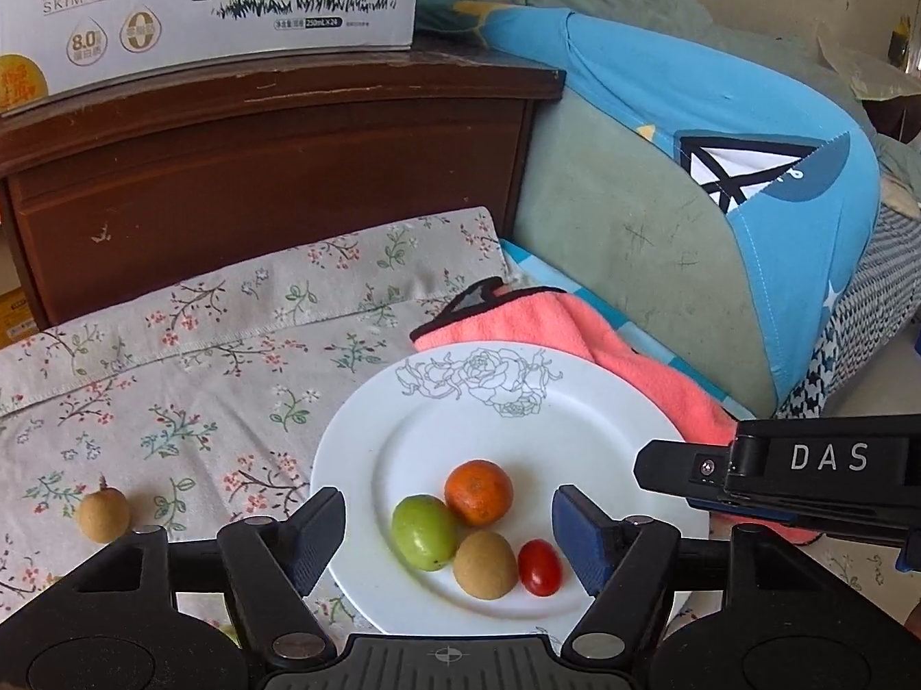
Operator: The red cherry tomato at <539, 567> is where the dark wooden cabinet at <258, 175> has to end up. Which way does it move, left or right?
Robot: right
Operator: Is the green fruit at <424, 532> wider than a width of 60 millimeters?
Robot: no
Operator: Imagine the robot picked up the brown fruit at <484, 563> and placed it at the dark wooden cabinet at <258, 175>. Would it have moved the object closer to the camera or farther from the camera?
Robot: farther
